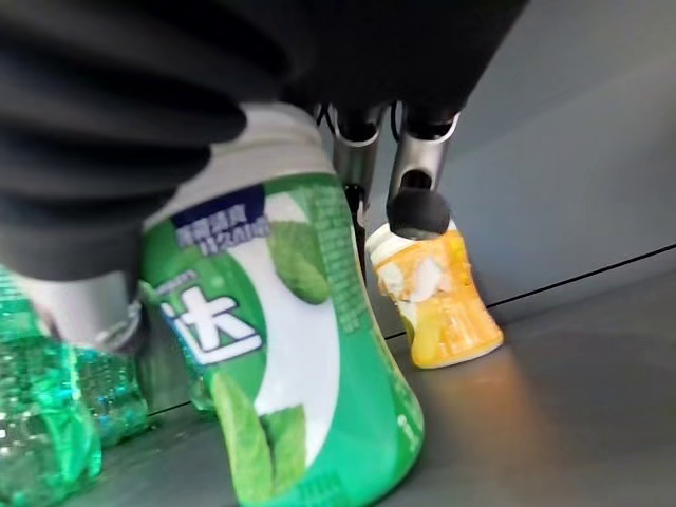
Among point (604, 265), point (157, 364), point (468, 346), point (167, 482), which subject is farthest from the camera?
point (157, 364)

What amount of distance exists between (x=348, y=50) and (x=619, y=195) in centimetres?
29.5

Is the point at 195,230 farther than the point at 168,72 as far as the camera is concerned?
Yes

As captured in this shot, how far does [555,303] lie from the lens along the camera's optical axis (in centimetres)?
26.6

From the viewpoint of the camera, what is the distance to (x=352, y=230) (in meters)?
0.084

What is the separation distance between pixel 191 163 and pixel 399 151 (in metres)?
0.080

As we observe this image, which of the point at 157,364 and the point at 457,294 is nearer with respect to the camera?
the point at 457,294

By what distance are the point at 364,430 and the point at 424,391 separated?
0.095m

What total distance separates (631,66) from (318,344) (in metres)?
0.340

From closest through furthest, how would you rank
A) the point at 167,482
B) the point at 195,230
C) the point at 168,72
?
the point at 168,72, the point at 195,230, the point at 167,482

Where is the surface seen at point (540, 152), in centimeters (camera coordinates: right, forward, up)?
(17.8, 27.3, 9.6)

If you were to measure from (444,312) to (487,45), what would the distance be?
0.170 meters

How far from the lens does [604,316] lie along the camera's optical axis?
17.6cm

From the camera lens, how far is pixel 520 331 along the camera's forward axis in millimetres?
227

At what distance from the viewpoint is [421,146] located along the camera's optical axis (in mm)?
111

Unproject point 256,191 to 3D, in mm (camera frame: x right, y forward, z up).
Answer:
(-14, 69, 16)

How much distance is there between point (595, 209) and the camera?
0.851ft

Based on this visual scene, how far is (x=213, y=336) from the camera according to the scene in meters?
0.070

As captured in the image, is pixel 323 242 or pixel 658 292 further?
pixel 658 292

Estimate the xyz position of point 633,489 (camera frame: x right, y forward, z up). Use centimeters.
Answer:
(5.0, 5.2, -3.5)

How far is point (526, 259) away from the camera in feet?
0.905

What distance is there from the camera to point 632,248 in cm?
25.1

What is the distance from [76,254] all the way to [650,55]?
14.91 inches
